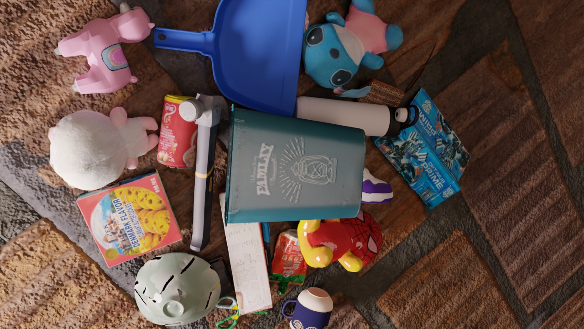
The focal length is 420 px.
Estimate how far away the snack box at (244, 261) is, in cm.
86.5
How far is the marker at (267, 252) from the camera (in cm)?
89.4
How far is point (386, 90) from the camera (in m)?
0.806
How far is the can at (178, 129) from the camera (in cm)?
75.3
